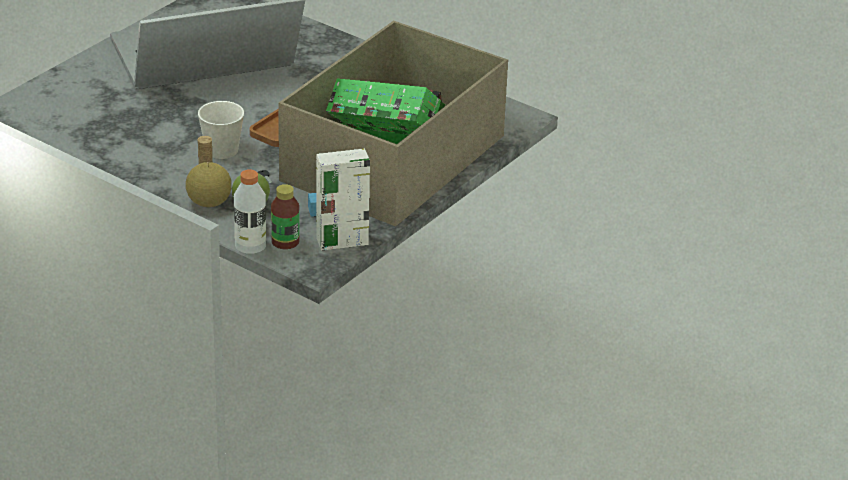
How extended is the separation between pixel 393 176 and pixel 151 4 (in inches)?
93.81

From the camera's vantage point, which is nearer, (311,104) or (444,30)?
(311,104)

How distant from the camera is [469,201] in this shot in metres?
5.21

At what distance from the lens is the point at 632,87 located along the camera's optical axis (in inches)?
223.78

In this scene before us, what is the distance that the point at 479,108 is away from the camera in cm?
396.8

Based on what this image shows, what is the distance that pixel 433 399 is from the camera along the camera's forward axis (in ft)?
14.99

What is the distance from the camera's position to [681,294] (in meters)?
4.91

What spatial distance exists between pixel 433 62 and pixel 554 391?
881mm

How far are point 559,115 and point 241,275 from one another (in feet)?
3.55

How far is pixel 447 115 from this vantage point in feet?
12.68

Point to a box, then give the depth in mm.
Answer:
(382,106), 3912 mm

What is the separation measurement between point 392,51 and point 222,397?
3.045 feet

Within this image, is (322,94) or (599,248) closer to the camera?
(322,94)

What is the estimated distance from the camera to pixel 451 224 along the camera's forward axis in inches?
201.68

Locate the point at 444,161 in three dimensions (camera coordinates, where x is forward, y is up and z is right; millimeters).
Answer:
(3916, 145, 38)

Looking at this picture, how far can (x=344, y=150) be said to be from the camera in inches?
150.18

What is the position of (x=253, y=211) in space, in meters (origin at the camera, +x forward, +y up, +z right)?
(3.702, 0.050, -0.298)

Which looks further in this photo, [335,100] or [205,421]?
[335,100]
